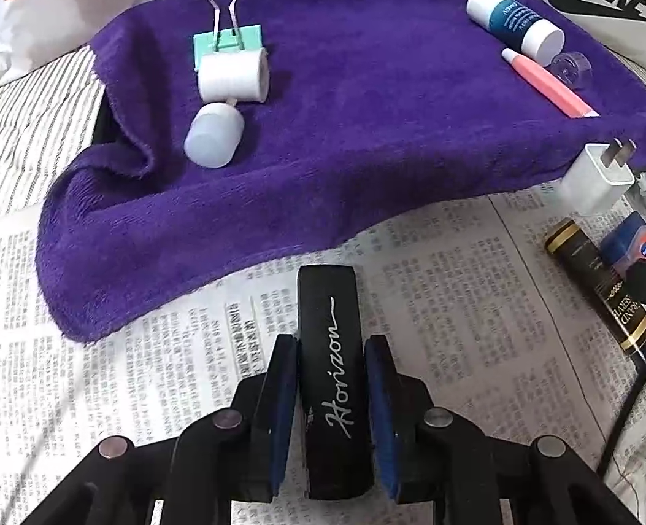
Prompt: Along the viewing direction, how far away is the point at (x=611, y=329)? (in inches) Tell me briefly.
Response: The point at (x=611, y=329) sits 4.9 inches from the camera.

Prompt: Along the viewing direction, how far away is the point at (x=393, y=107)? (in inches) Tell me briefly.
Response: The point at (x=393, y=107) sits 7.2 inches from the camera.

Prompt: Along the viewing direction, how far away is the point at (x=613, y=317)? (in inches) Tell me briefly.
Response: The point at (x=613, y=317) sits 4.8 inches from the camera.

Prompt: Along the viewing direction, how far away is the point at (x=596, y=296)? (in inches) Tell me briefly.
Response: The point at (x=596, y=296) sits 5.0 inches from the camera.

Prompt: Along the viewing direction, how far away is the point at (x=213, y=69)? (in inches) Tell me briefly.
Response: The point at (x=213, y=69) sits 6.4 inches from the camera.

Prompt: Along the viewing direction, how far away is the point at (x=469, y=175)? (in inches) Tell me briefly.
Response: The point at (x=469, y=175) sits 5.6 inches from the camera.

